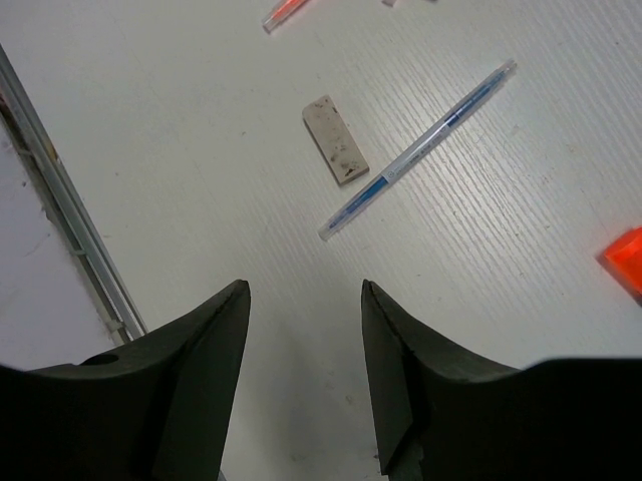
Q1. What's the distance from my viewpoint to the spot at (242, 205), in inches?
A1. It's roughly 10.5 in from the lens.

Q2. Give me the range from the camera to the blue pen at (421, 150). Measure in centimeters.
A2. Approximately 24.0 cm.

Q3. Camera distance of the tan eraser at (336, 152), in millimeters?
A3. I'd estimate 243 mm.

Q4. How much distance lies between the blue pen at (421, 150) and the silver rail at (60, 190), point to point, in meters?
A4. 0.268 m

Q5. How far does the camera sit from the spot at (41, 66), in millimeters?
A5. Approximately 302 mm.

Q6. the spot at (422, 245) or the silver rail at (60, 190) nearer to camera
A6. The spot at (422, 245) is nearer.

